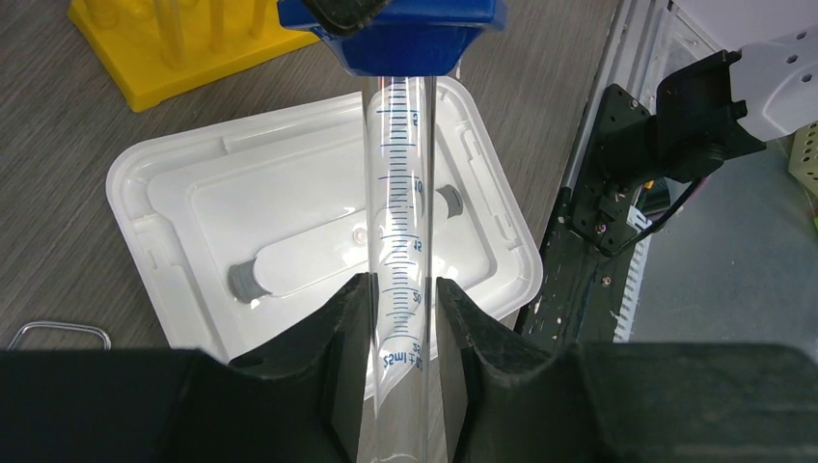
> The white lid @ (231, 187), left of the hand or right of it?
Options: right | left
left
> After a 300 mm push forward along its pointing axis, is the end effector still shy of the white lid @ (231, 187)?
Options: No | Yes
No
